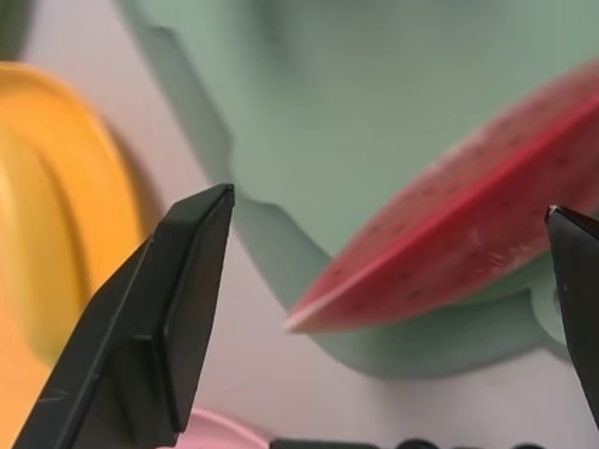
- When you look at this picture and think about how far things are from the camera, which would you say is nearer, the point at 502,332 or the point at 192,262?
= point at 192,262
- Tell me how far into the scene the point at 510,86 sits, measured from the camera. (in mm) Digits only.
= 198
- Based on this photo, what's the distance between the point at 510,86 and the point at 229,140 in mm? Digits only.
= 128
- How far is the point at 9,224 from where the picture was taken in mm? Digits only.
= 284
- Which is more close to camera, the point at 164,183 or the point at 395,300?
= point at 395,300
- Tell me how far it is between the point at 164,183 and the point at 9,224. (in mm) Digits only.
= 78
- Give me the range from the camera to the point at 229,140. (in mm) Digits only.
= 261
